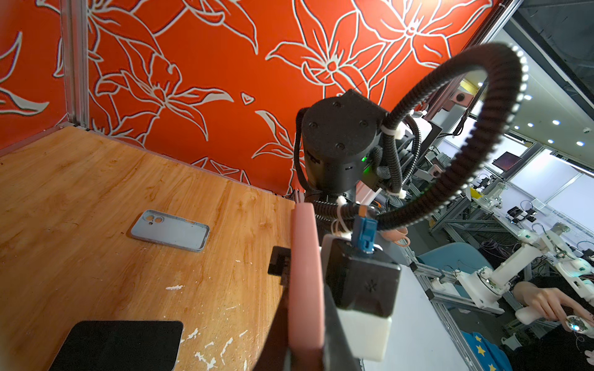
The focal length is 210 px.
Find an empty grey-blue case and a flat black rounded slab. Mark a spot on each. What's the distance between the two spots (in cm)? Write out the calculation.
Empty grey-blue case: pixel (170, 229), depth: about 48.7 cm
Flat black rounded slab: pixel (118, 343), depth: about 31.1 cm
Offset across the image: about 12.3 cm
Depth offset = 48.7 - 31.1 = 17.6 cm
Distance = sqrt(offset across the image^2 + depth offset^2) = sqrt(12.3^2 + 17.6^2) = 21.5 cm
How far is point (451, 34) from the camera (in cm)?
63.6
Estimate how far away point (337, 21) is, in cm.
58.8
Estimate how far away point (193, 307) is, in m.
0.398
